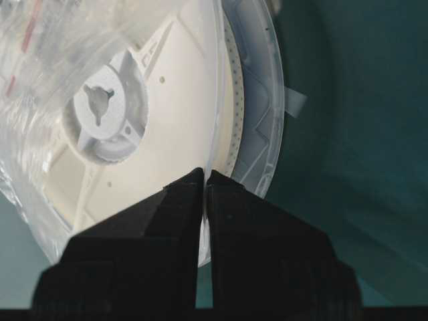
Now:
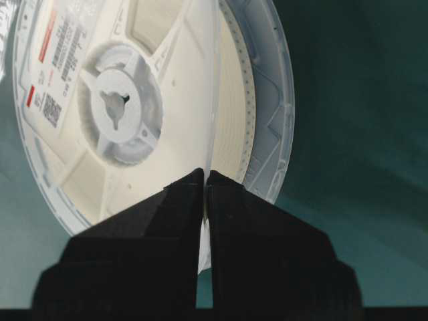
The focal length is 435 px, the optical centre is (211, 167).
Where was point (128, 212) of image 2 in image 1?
on the gripper
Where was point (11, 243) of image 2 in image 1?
out of view
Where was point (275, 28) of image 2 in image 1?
moved
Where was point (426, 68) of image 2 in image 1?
out of view
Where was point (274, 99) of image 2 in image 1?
moved
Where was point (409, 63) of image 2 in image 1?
out of view
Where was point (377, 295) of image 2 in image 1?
out of view
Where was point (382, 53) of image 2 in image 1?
out of view
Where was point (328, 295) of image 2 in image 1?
on the gripper
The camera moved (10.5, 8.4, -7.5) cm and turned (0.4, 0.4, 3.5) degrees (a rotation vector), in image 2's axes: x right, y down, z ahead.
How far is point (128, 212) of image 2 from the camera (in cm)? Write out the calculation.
In image 1: it moves with the camera, so can't triangulate
Depth by eye ≈ 10.5 cm
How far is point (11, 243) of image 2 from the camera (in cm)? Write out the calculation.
In image 1: out of view, so can't triangulate
Depth by eye ≈ 31.6 cm
